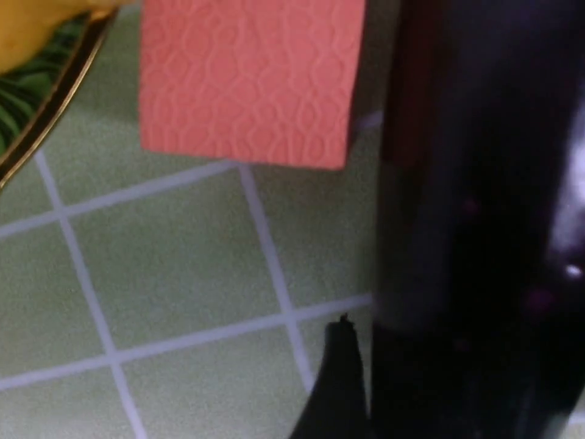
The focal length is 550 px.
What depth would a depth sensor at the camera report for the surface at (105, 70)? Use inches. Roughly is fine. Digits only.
5
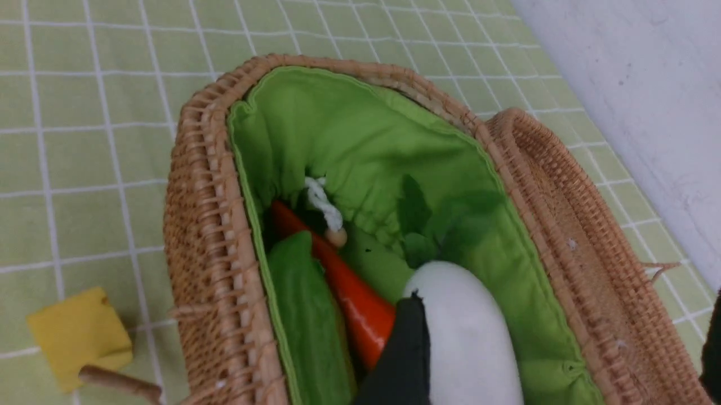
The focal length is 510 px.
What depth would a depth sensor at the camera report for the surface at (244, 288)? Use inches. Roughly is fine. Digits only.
8
